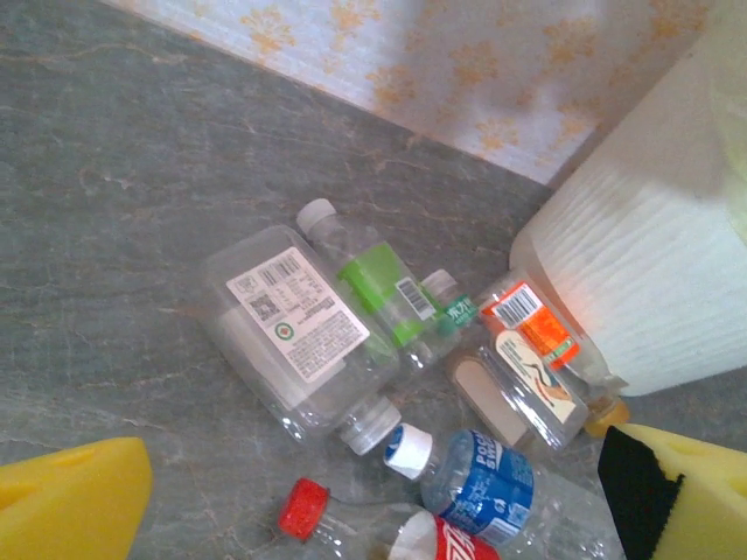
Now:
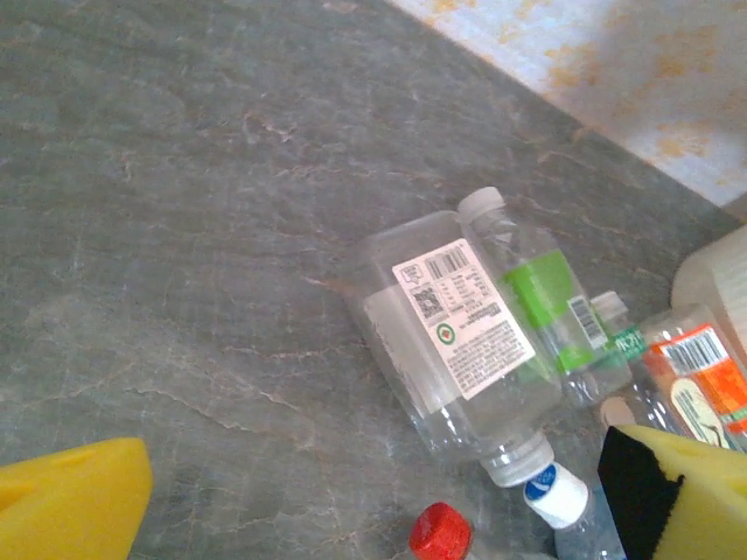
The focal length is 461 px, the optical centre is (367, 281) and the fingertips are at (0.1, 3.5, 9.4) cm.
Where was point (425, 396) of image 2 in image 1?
[275, 389]
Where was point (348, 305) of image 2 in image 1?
[204, 325]
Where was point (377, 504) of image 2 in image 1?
[252, 497]
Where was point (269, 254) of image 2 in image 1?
[119, 293]
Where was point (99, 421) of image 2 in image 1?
out of view
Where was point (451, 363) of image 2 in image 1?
[291, 355]
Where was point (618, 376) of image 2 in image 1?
[449, 339]
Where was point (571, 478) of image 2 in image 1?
[417, 433]
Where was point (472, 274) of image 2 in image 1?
[305, 276]
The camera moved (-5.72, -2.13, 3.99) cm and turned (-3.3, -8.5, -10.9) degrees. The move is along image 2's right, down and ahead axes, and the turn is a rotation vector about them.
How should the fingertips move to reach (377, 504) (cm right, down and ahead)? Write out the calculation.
In image 1: (252, 497)
Lens distortion: small
With the camera's turn undone = (252, 497) rotated by (3.3, 8.5, 10.9) degrees = (290, 442)
Shift in x = 290 - 377 = -87 px
Pixels from centre = 290 - 367 = -77 px
Depth = (focal length · move right - pixels from centre · move ahead) / shift = (461 · (-5.72) - (-77) · 3.99) / (-87) = (-2636.92 - (-307.23)) / (-87) = -2329.69 / (-87) = 26.8 cm
Right of the camera = (x - centre x) · depth / focal length = (377 - 367) · 26.8 / 461 = 0.6 cm
Down from the camera = (y - centre y) · depth / focal length = (504 - 281) · 26.8 / 461 = 13.0 cm
Offset = (right, down, depth) - fingertips = (0.6, 13.0, 26.8) - (0.1, 3.5, 9.4) = (0.5, 9.5, 17.4) cm
Between the fingers? no
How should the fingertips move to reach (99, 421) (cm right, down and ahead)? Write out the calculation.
In image 1: out of view, so can't triangulate
Depth ≈ 22.9 cm
Right of the camera ≈ -13.5 cm
Down from the camera ≈ 7.1 cm
Offset = (right, down, depth) - fingertips = (-13.5, 7.1, 22.9) - (0.1, 3.5, 9.4) = (-13.6, 3.6, 13.5) cm
Between the fingers? no
